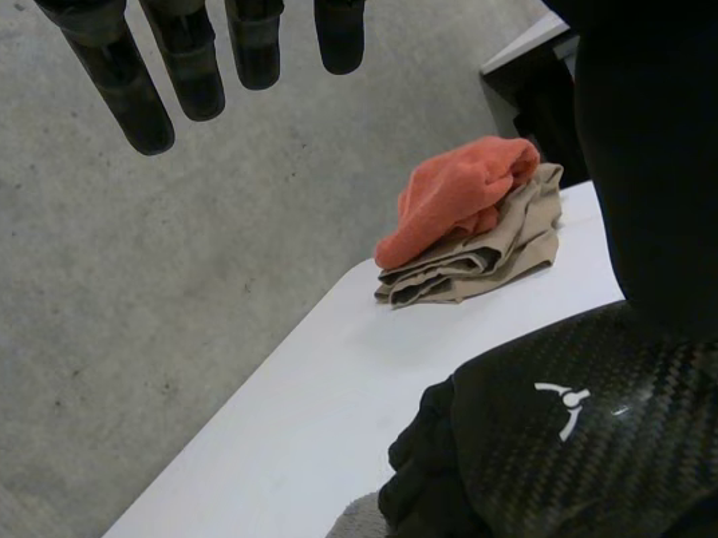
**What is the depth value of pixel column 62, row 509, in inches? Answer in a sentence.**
Pixel column 62, row 509 is at a depth of 23.3 inches.

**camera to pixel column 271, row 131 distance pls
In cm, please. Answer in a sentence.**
In camera coordinates, pixel column 271, row 131 has a depth of 96.4 centimetres.

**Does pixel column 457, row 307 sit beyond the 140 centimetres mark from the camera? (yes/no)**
no

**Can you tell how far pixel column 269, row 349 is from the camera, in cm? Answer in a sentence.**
Pixel column 269, row 349 has a depth from the camera of 85.0 centimetres.

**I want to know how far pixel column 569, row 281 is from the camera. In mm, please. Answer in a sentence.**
From where the picture was taken, pixel column 569, row 281 is about 525 millimetres away.

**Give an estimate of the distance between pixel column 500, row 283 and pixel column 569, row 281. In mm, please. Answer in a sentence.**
The distance from pixel column 500, row 283 to pixel column 569, row 281 is 87 millimetres.

